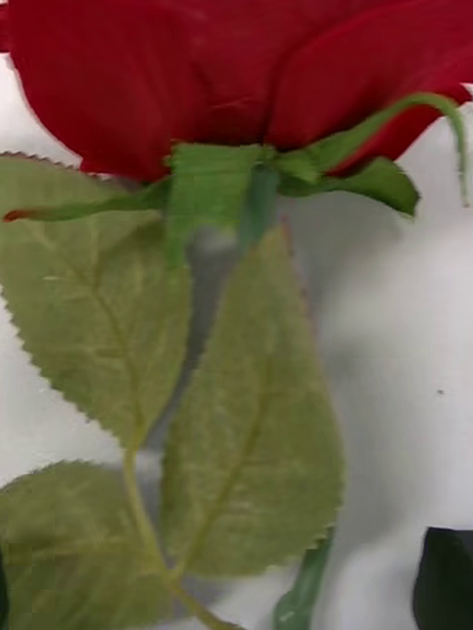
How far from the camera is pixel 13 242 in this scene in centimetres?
11.4

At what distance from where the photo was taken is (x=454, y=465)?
0.114 meters

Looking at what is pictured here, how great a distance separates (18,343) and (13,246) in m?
0.022

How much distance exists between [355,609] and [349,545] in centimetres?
1.1

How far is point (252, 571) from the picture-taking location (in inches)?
4.17

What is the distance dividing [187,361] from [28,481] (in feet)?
0.133

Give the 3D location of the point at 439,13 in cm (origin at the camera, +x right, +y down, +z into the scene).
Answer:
(3.1, -4.6, 8.3)

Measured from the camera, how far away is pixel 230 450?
102 millimetres

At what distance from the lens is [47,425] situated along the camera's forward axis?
0.119 meters

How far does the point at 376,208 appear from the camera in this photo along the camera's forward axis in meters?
0.124

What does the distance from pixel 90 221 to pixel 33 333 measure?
26 mm

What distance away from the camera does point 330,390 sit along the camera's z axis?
11.7 cm

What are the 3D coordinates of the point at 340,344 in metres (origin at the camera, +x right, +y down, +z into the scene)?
(0.021, 0.006, 0.119)

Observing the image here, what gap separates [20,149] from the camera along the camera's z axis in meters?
0.131

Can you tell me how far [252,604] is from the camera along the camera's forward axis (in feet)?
0.366

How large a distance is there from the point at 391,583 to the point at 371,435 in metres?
0.027

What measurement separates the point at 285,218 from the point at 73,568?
0.268 ft

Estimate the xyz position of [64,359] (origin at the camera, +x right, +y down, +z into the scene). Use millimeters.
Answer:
(-35, 9, 115)
